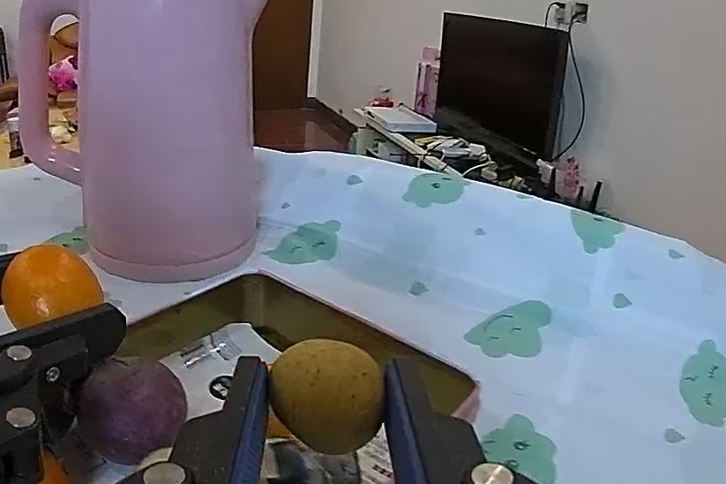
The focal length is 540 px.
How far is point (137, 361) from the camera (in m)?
0.221
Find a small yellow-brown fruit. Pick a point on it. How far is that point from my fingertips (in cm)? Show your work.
Where the fingertips would meet: at (326, 382), depth ≈ 12.9 cm
Small yellow-brown fruit: at (326, 388), depth ≈ 11.1 cm
Ahead = object depth − fingertip depth = 11.1 − 12.9 = -1.8 cm
Right of the fingertips ≈ 0.0 cm
Down from the fingertips ≈ -0.4 cm
Distance = √(ahead² + right² + down²) = √((-1.8)² + 0.0² + (-0.4)²) = 1.8 cm
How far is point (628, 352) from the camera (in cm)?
31.5
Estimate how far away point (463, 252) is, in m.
0.395
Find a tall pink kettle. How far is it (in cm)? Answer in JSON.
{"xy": [165, 153], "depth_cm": 35.3}
